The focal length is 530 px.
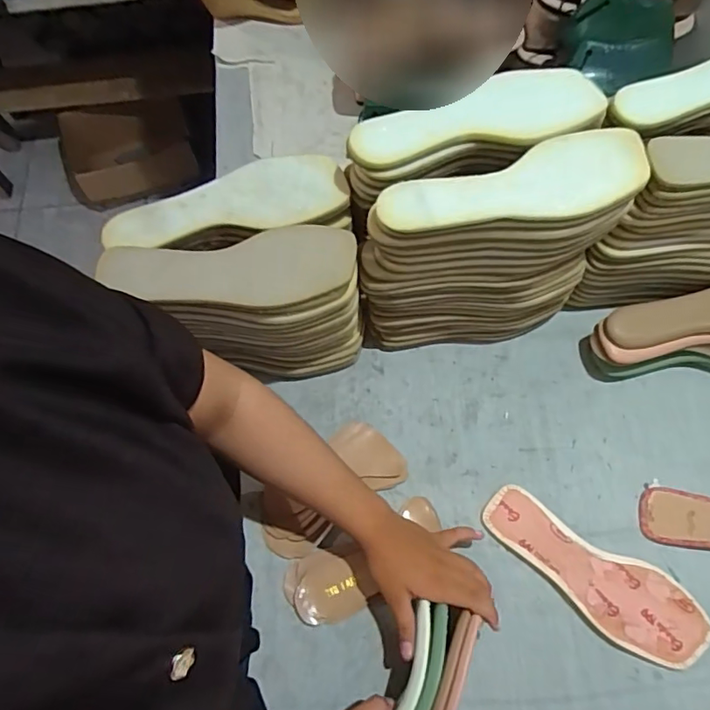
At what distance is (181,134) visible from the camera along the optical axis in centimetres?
162.4

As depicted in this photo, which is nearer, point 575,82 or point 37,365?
point 37,365

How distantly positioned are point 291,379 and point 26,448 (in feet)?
1.44

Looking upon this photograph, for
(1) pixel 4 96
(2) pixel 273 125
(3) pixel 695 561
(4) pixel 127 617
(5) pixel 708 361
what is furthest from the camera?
(1) pixel 4 96

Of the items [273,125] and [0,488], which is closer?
[0,488]

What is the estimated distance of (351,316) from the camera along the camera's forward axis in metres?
0.56

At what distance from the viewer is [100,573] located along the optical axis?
0.22m

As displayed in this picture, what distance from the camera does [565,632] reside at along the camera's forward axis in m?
0.54

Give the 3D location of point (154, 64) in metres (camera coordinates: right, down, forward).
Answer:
(-0.598, -0.865, 1.596)

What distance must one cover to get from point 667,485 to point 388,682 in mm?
375

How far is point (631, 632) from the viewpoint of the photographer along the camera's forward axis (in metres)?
0.53

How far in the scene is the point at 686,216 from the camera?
534 millimetres

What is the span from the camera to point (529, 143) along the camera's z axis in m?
0.49

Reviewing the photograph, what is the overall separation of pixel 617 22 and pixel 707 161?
287 millimetres

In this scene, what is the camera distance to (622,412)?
0.64 metres

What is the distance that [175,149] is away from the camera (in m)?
1.64

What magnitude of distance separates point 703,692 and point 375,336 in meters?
0.50

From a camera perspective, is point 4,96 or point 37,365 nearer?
point 37,365

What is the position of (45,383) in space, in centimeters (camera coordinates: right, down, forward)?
(-13.0, 1.2, 22.2)

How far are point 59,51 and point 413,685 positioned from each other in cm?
191.5

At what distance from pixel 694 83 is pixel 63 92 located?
65.88 inches

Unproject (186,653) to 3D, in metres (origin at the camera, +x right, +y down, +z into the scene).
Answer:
(-0.082, 0.145, 0.254)

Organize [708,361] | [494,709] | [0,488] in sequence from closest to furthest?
[0,488], [494,709], [708,361]
